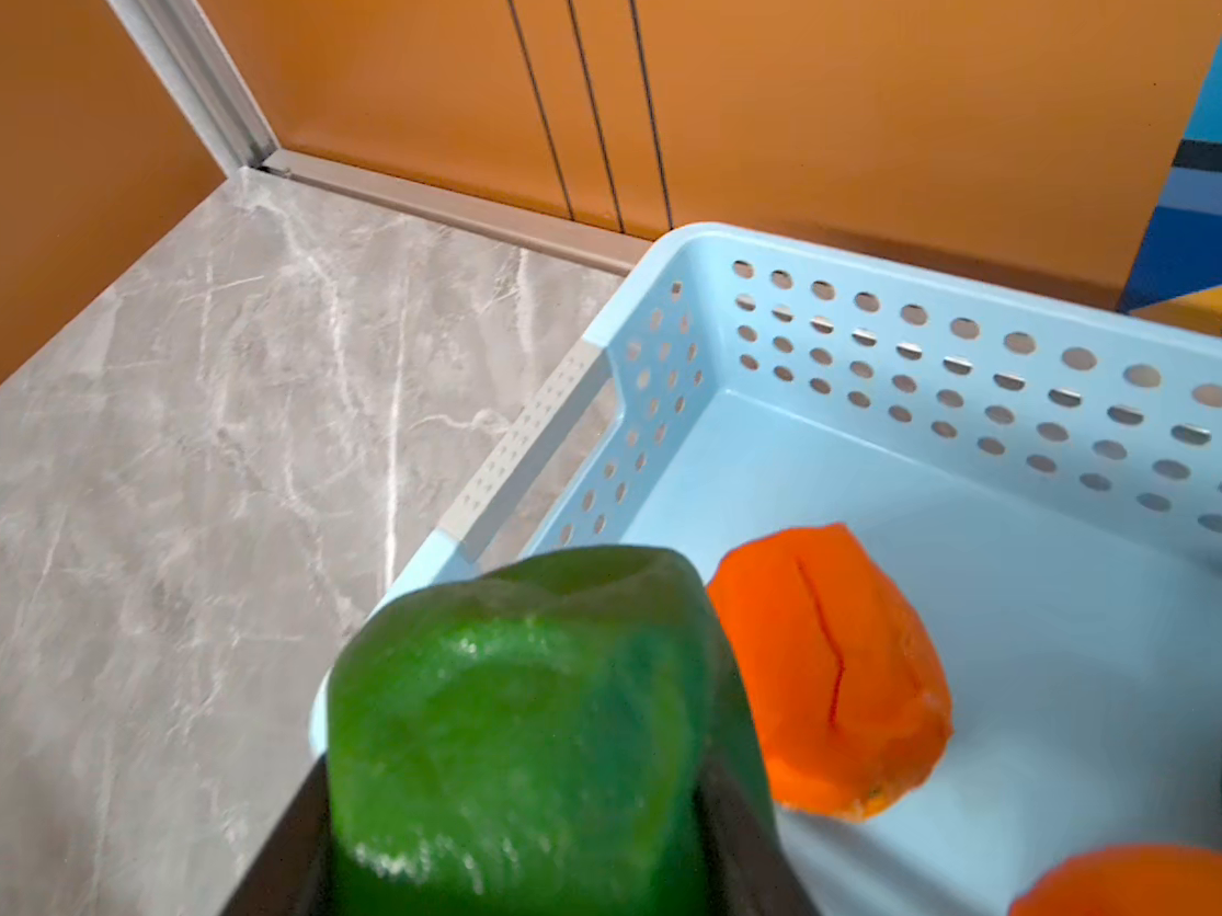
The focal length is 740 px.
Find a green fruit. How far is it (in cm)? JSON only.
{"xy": [534, 699], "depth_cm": 8.0}
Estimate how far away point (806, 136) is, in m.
0.326
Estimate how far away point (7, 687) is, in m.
0.351
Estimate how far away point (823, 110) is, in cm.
31.2
